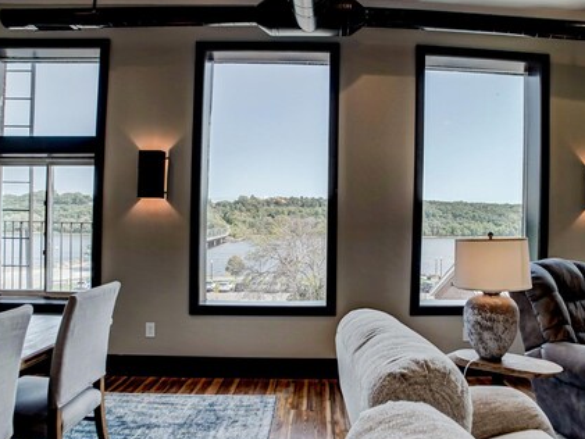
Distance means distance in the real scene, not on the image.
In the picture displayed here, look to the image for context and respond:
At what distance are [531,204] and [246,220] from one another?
2582 millimetres

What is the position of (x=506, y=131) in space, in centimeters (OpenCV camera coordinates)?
(199, -82, 356)

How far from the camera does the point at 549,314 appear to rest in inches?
91.4

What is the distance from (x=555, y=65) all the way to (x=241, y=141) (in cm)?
288

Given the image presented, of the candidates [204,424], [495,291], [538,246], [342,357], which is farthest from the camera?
[538,246]

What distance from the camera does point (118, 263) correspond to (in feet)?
11.9

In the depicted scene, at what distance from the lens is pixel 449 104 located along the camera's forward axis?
11.7 ft

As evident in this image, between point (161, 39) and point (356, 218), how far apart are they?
226 centimetres

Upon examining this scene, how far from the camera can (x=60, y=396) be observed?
1.90 m

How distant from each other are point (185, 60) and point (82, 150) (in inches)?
45.8

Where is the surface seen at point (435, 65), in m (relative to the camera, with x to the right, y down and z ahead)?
(1.30, -1.38, 3.53)

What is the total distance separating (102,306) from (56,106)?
2.49 metres

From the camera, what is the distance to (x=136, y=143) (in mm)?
3624

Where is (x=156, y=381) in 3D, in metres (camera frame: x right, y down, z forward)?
(-1.08, 1.32, 3.45)

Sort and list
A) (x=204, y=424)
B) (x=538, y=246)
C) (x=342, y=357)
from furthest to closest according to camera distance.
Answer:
(x=538, y=246)
(x=204, y=424)
(x=342, y=357)

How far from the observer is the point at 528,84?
3529 millimetres

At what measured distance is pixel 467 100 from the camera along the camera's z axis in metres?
3.56

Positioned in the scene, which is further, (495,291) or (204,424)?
(204,424)

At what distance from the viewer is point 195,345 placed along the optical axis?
3.55 m

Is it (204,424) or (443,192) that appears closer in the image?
(204,424)

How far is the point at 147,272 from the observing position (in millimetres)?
3593

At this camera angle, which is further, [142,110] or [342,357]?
[142,110]

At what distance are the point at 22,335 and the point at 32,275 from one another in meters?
2.60
